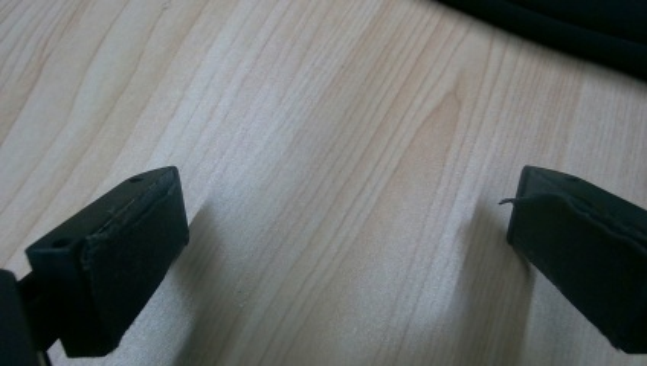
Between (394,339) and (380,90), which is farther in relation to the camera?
(380,90)

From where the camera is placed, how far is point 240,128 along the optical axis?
0.108 m

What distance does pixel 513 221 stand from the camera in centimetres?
8.7

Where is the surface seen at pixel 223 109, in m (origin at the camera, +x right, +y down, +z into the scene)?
(-0.034, -0.025, 0.111)

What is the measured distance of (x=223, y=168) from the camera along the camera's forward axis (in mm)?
103

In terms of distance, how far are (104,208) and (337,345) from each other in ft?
0.210

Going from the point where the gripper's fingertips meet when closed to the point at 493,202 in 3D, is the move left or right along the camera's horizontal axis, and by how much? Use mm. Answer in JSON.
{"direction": "right", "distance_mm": 42}

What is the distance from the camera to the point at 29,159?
10.4 cm

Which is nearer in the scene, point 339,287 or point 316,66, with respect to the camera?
point 339,287

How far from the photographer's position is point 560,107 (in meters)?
0.113

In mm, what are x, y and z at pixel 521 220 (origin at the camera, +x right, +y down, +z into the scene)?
(49, 9, 82)

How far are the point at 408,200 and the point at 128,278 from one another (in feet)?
0.244

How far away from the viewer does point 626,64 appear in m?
0.117

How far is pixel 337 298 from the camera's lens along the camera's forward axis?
91 millimetres

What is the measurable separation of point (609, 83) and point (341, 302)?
0.122 metres

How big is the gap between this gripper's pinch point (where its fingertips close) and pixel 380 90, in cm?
3.5

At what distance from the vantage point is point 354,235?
3.82 inches

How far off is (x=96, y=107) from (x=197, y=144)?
0.127ft

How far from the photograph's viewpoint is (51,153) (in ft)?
0.345

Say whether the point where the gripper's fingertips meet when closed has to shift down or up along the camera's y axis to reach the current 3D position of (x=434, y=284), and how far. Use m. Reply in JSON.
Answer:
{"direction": "down", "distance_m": 0.026}

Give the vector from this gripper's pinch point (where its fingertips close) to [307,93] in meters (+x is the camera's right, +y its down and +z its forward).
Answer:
(-0.015, -0.033, 0.002)

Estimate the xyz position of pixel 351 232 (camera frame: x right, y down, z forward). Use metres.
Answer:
(0.008, 0.014, 0.097)

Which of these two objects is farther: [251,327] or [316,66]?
[316,66]

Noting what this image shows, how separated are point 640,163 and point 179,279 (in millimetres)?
147
